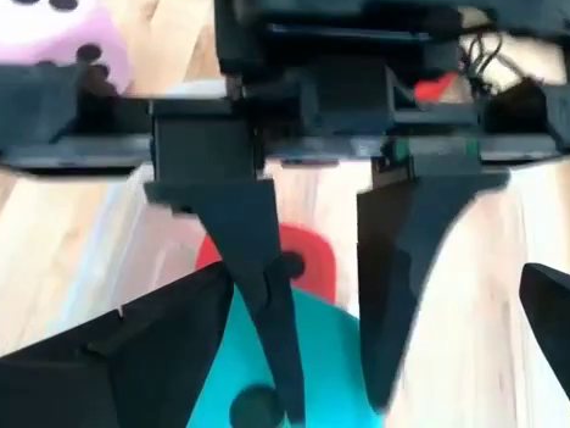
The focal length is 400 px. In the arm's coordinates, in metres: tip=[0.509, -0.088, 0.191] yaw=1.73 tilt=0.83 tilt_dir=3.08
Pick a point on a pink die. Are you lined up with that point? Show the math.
Pink die: at (17, 26)
Going straight down, the gripper lands at: (370, 285)
Offset right in the picture ≈ -0.189 m
Offset up in the picture ≈ 0.176 m
Picture right, in the arm's axes = (cos(yaw), sin(yaw)) = (cos(1.73), sin(1.73)) = (-0.159, 0.987)
Picture up, in the arm's axes = (-sin(yaw), cos(yaw)) = (-0.987, -0.159)
Move = offset right × picture right + offset up × picture up = -0.189 × (-0.159, 0.987) + 0.176 × (-0.987, -0.159) = (-0.144, -0.215) m
New position = tip + move = (0.509, -0.088) + (-0.144, -0.215) = (0.365, -0.303) m
Length of the move = √((-0.144)² + (-0.215)²) = 0.259 m
Lined up (within 0.02 m)? 0.259 ≥ 0.02, so no
